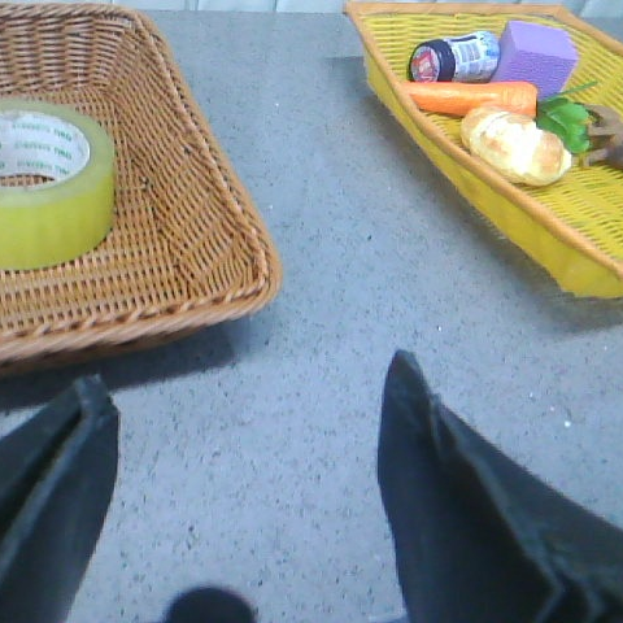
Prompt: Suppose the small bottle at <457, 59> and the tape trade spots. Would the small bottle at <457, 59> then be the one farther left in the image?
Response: yes

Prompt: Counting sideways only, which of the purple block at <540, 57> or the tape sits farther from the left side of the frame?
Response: the purple block

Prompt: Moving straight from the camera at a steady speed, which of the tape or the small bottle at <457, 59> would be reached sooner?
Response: the tape

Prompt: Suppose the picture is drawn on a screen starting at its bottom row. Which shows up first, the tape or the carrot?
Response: the tape

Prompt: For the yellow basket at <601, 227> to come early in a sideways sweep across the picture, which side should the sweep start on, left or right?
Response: right

